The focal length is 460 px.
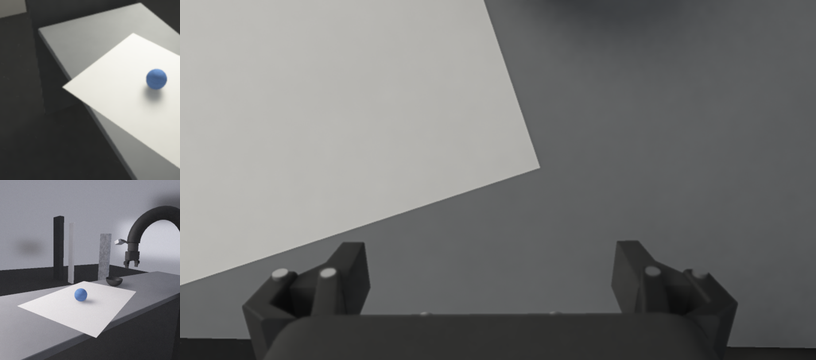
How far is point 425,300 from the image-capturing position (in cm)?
37.4

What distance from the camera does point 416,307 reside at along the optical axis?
1.238ft

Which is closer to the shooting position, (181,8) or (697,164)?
(181,8)

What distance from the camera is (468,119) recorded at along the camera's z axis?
30.9cm

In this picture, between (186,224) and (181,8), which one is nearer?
(181,8)

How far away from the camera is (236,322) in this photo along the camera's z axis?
0.38m

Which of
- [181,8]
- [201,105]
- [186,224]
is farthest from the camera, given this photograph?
[186,224]

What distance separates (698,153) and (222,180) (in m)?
0.34

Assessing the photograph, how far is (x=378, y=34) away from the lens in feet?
0.93

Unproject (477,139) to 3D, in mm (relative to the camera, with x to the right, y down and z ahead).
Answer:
(-14, -28, 316)

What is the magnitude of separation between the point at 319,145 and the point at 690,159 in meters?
0.26

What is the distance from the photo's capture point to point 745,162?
0.33 meters

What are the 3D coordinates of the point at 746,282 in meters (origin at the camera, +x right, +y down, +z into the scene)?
(0.203, 0.083, 0.375)

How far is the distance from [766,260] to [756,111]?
130 millimetres

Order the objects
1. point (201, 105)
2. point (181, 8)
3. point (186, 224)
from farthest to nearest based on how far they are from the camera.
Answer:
point (186, 224) → point (201, 105) → point (181, 8)

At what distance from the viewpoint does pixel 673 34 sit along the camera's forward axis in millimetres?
290

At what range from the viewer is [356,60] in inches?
11.44

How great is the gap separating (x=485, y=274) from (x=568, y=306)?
0.250ft

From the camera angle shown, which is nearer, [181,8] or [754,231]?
[181,8]

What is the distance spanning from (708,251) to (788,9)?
0.18 m

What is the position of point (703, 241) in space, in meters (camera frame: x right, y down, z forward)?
(0.160, 0.048, 0.357)

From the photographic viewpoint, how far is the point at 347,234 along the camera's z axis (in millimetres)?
346

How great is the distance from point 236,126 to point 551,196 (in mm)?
222
